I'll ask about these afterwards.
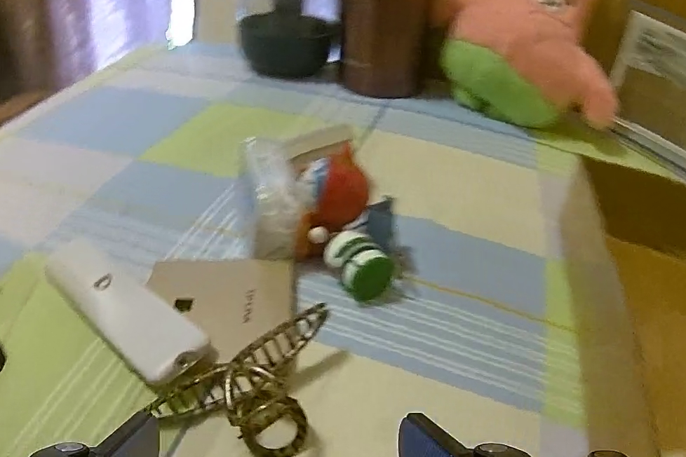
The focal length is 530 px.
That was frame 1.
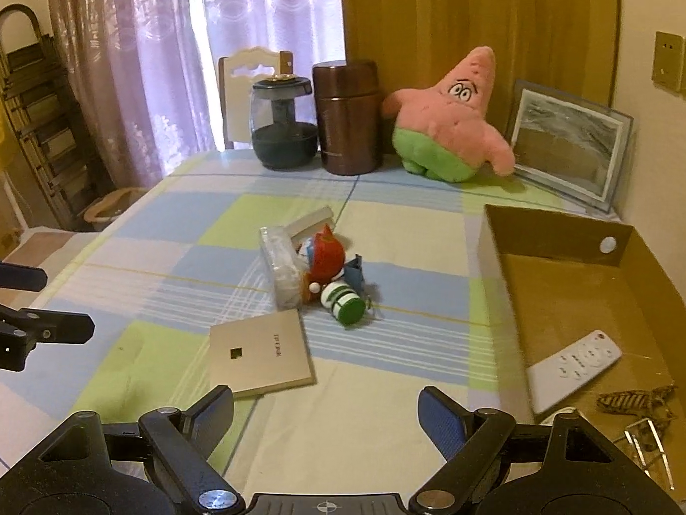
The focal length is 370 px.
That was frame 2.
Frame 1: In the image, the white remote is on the left.
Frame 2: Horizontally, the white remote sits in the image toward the right.
